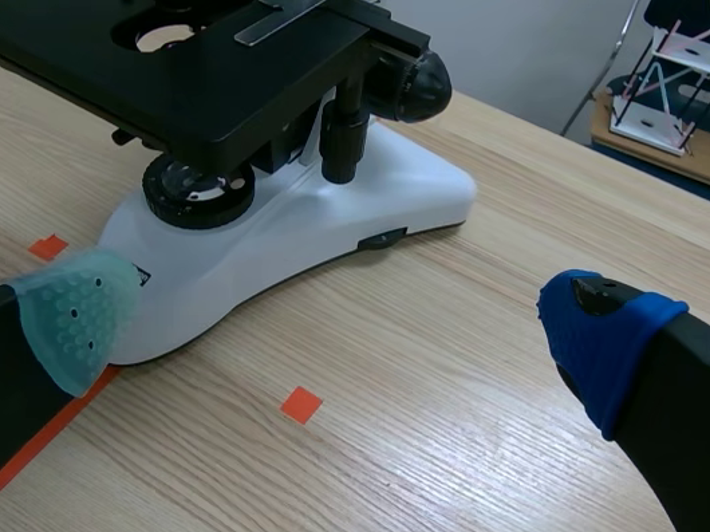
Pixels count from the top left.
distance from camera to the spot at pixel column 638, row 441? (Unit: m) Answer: 0.090
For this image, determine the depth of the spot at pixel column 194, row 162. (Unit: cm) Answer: 19.9
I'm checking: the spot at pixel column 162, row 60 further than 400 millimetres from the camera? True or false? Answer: false
